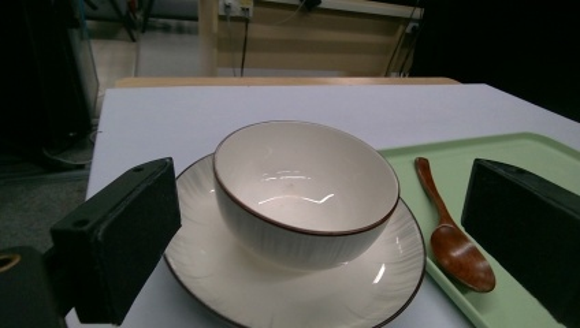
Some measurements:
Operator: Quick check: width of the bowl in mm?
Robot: 106
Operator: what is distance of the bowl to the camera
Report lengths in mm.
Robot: 236
